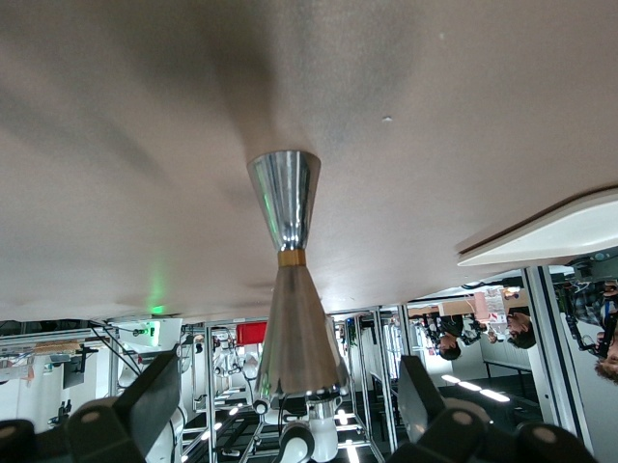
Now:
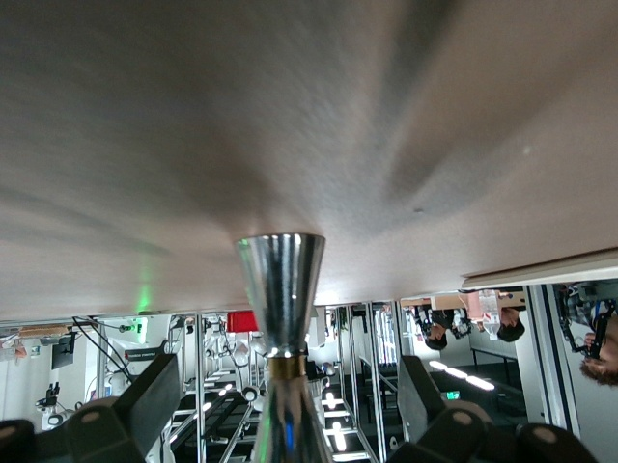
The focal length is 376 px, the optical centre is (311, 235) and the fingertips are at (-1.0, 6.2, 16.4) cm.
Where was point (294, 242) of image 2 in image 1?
[295, 157]
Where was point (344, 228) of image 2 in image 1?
[334, 146]
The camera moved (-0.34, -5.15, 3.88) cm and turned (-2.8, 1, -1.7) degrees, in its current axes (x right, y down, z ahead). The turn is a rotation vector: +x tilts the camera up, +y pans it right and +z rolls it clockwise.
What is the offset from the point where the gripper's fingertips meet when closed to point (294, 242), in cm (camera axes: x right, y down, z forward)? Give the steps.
Match in image 1: (295, 157)
Lens distortion: small
With the camera's turn undone = (295, 157) rotated by (2.8, -1, 1.7) degrees = (291, 137)
Parallax in y = 137 - 242 = -105 px
Pixels from centre = 137 - 235 = -98 px
Depth = (focal length * move down - pixels from centre * move ahead) / parallax = (376 * (-5.15) - (-98) * 3.88) / (-105) = (-1936.4 - (-380.24)) / (-105) = -1556.16 / (-105) = 14.8 cm
Right of the camera = (x - centre x) * depth / focal length = (294 - 311) * 14.8 / 376 = -0.7 cm
Down from the camera = (y - centre y) * depth / focal length = (242 - 235) * 14.8 / 376 = 0.3 cm
Offset = (right, down, depth) - fingertips = (-0.7, 0.3, 14.8) - (-1.0, 6.2, 16.4) = (0.3, -5.9, -1.6) cm
Would the fingertips close on that exact spot? no
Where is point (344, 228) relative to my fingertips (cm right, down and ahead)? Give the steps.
Match in image 1: (334, 146)
Lens distortion: small
With the camera's turn undone = (334, 146) rotated by (2.8, -1, 1.7) degrees = (331, 127)
Parallax in y = 127 - 228 = -101 px
Pixels from centre = 127 - 235 = -108 px
Depth = (focal length * move down - pixels from centre * move ahead) / parallax = (376 * (-5.15) - (-108) * 3.88) / (-101) = (-1936.4 - (-419.04)) / (-101) = -1517.36 / (-101) = 15.0 cm
Right of the camera = (x - centre x) * depth / focal length = (344 - 311) * 15.0 / 376 = 1.3 cm
Down from the camera = (y - centre y) * depth / focal length = (228 - 235) * 15.0 / 376 = -0.3 cm
Offset = (right, down, depth) - fingertips = (1.3, -0.3, 15.0) - (-1.0, 6.2, 16.4) = (2.3, -6.5, -1.4) cm
Would the fingertips close on that exact spot? no
